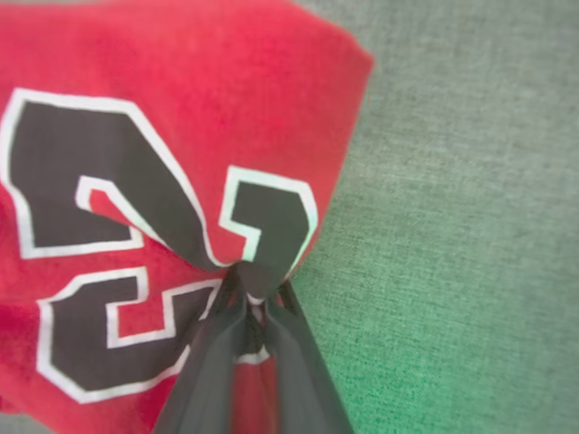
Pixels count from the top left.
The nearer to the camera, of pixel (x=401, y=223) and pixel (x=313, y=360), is pixel (x=313, y=360).
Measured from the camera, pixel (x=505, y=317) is 9.0 centimeters away.
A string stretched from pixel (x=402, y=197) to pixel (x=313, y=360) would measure 5.3 centimeters.
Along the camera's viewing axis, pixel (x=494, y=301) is 9.0 centimeters out.
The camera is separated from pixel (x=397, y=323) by 9.1 centimeters.
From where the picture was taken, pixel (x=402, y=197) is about 9.1 centimeters away.
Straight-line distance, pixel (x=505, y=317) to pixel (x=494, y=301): 0.5 centimeters.
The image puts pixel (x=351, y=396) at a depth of 9.2 centimeters.
